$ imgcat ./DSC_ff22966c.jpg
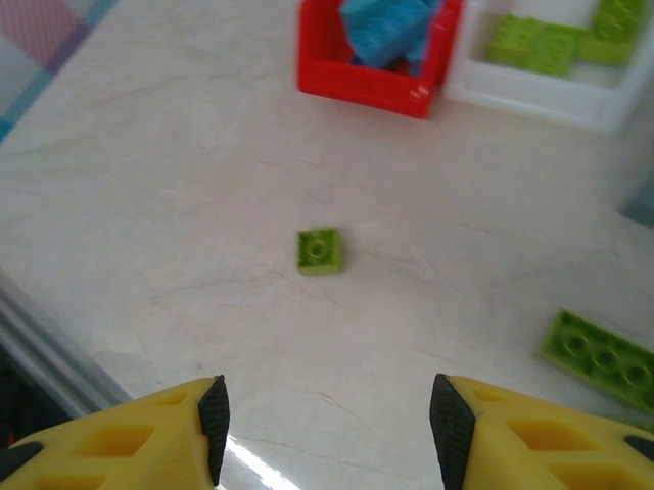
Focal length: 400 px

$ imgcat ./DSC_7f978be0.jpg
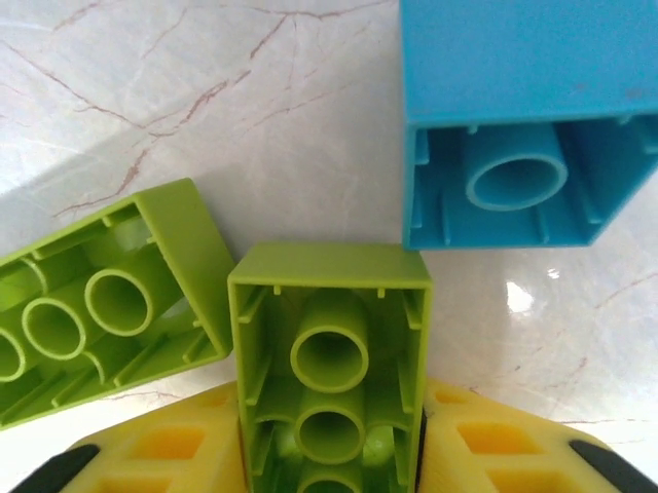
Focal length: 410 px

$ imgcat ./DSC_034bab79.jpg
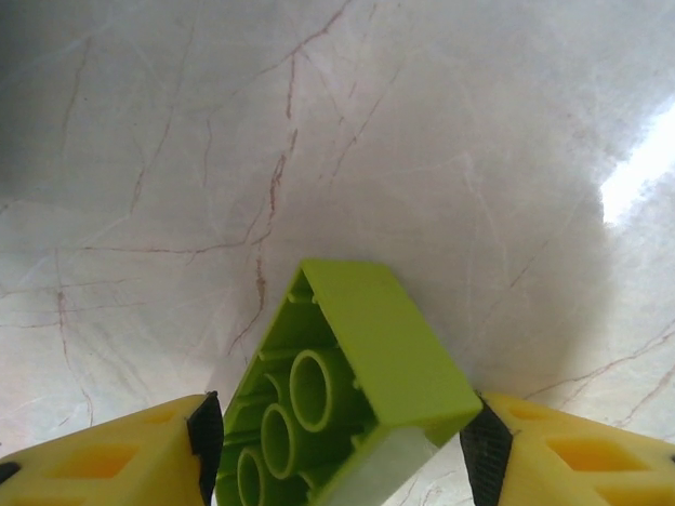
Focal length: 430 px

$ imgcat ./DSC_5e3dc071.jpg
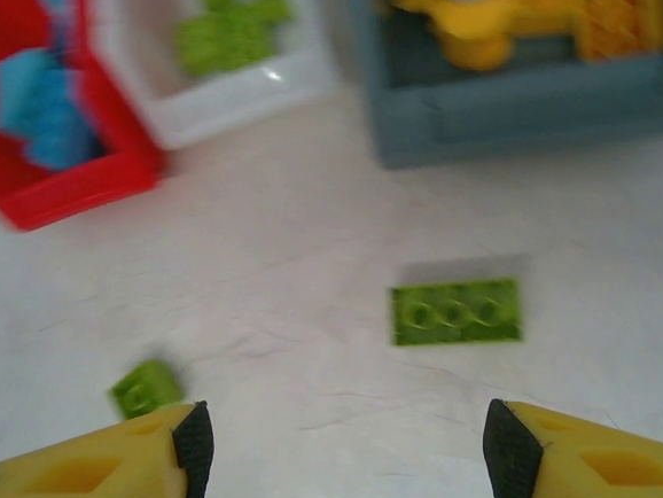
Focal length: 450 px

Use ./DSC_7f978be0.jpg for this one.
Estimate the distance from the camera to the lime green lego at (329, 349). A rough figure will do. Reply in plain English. The depth is 8 cm.
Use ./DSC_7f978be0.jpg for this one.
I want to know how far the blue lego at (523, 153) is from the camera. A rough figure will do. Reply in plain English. Somewhere near 5 cm.
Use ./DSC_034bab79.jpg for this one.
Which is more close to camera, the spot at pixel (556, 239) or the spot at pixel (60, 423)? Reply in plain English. Looks like the spot at pixel (556, 239).
